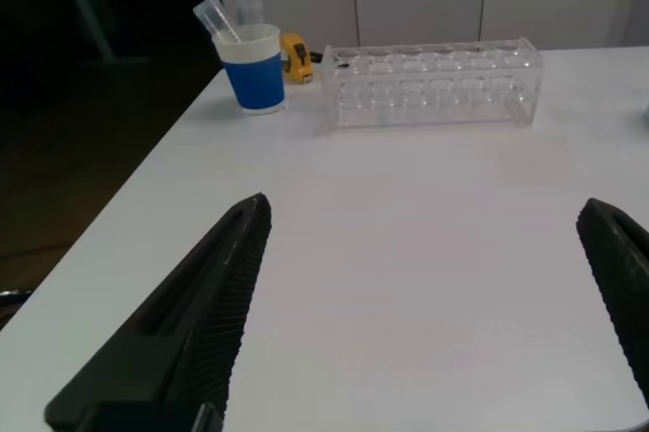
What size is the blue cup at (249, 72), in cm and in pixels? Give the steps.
Actual span ≈ 10.0 cm
Edge pixels: (245, 26), (253, 112)
Span in the image = √((253 − 245)² + (112 − 26)²) = 86 px
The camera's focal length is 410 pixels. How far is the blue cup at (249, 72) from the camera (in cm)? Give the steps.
Distance = focal length × actual span ÷ span in the image = 410 × 10.0 ÷ 86 = 47.7 cm
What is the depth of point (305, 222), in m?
0.35
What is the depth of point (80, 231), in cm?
152.4
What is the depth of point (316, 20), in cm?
123.3
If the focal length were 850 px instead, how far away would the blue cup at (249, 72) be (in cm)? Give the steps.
Distance = focal length × actual span ÷ span in the image = 850 × 10.0 ÷ 86 = 98.8 cm
